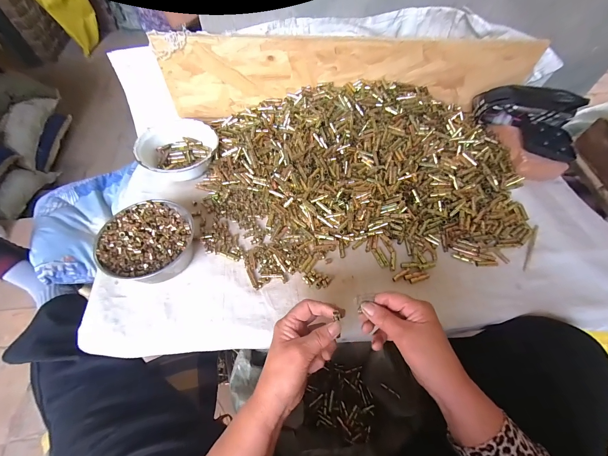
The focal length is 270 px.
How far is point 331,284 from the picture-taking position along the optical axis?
49.3 cm

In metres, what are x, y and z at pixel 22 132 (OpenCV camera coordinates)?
(-1.367, -0.464, 1.317)

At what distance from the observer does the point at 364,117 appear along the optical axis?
653 millimetres

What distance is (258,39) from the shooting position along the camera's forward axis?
581mm

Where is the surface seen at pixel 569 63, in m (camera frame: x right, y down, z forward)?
(0.637, -0.394, 0.650)

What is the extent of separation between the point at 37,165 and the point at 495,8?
1.95 m

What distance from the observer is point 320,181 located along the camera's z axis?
0.61 metres

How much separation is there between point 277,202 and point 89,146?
165.2cm

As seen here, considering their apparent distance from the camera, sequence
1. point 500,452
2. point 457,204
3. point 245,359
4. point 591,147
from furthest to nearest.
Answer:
point 591,147
point 457,204
point 245,359
point 500,452

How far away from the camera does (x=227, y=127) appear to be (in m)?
0.67

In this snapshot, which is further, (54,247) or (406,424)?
(54,247)

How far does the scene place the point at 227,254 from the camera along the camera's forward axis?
525mm

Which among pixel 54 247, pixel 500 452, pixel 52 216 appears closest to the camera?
pixel 500 452

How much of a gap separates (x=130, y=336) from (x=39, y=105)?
1686 millimetres

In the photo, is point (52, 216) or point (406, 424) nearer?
point (406, 424)

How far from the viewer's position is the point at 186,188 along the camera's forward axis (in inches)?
24.40

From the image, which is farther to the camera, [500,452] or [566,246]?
[566,246]

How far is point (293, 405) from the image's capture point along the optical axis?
1.054 ft

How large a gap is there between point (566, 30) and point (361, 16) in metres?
0.47

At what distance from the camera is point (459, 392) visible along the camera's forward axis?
28.5 cm

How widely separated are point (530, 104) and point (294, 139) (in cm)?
51.6

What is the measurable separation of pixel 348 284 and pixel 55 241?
0.70 meters

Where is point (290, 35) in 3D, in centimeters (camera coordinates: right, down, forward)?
(-3.0, -41.8, 58.7)
